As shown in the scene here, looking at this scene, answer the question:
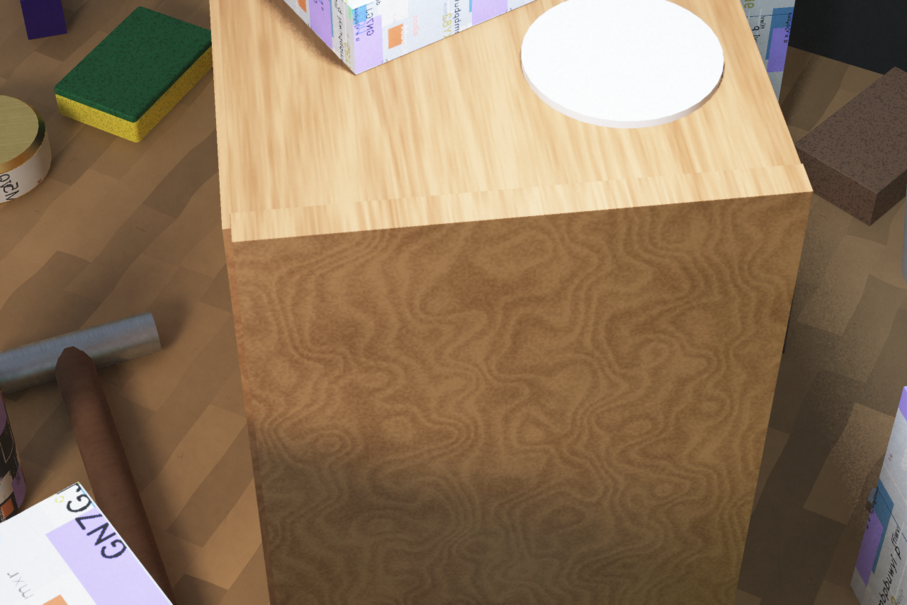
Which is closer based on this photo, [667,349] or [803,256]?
[667,349]

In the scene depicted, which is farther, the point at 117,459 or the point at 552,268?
the point at 117,459

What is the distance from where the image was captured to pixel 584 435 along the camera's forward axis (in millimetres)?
825

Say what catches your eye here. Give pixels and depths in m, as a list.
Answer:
- coaster (622, 61): 0.781 m
- box (862, 151): 1.263 m

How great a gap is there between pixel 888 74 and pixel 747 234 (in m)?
0.621

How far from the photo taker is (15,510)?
3.559 feet

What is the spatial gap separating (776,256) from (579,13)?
14.0cm

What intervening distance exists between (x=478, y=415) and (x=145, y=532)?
32.1 cm

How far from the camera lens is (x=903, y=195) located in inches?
50.14

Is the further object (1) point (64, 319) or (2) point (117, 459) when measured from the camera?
(1) point (64, 319)

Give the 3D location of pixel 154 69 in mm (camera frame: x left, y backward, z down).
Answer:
(214, -1332, -167)

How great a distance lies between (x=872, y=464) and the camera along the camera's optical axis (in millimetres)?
1117

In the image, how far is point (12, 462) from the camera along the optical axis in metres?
1.065

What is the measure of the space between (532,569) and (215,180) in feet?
1.614

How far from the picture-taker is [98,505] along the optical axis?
107.6 cm

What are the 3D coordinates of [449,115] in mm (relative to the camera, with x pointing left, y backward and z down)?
(2, -763, -77)

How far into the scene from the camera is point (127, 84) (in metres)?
1.320

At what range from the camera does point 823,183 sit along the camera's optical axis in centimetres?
126.8
